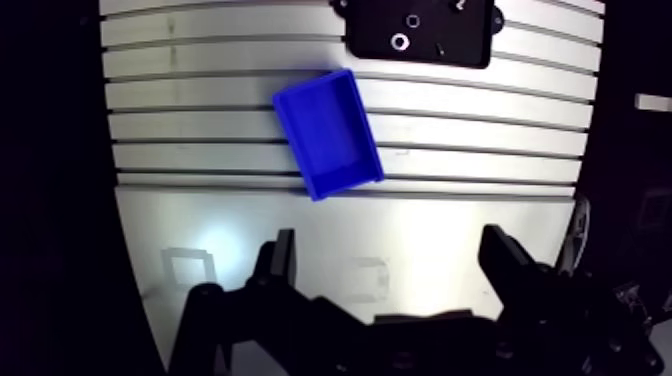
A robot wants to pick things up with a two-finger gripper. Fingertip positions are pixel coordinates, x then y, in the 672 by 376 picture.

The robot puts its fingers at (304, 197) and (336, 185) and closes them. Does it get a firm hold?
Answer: No

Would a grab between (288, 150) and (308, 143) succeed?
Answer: Yes

